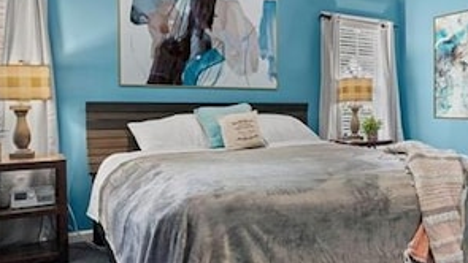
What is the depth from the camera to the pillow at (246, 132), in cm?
342.8
